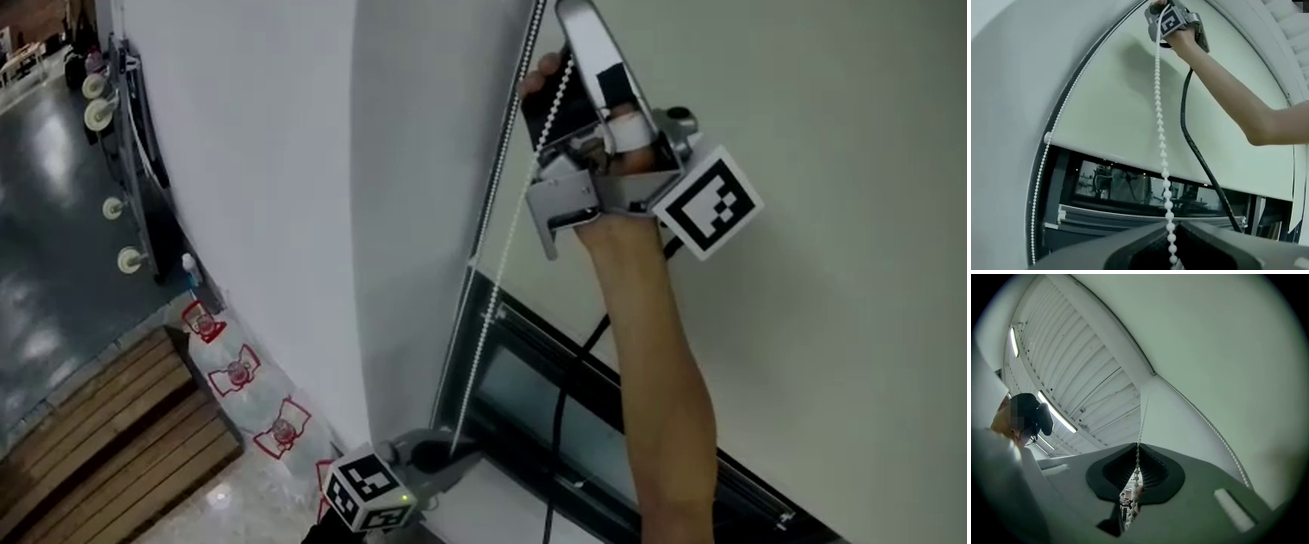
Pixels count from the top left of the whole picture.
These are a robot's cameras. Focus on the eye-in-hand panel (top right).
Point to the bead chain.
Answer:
[1162, 139]

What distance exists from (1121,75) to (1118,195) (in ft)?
0.946

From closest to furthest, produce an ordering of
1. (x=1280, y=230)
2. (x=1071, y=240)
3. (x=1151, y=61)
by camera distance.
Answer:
(x=1071, y=240), (x=1151, y=61), (x=1280, y=230)

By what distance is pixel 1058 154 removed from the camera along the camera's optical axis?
0.276 m

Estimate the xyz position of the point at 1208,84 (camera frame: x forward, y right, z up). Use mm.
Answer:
(238, 132, 110)

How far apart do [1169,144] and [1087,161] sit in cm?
19.9

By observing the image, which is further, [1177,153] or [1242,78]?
[1242,78]

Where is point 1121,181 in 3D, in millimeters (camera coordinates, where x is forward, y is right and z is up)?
(330, -50, -118)

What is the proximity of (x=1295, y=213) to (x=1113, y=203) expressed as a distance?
1.587m

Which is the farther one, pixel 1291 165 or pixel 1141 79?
pixel 1291 165

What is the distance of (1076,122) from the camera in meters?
0.249

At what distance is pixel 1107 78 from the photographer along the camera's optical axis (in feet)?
0.958

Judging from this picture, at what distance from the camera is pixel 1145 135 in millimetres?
288

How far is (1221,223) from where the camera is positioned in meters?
0.352

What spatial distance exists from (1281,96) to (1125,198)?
1656mm

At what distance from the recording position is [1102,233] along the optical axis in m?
0.261

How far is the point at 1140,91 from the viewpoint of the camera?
0.308 meters

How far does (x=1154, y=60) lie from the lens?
1.146 ft
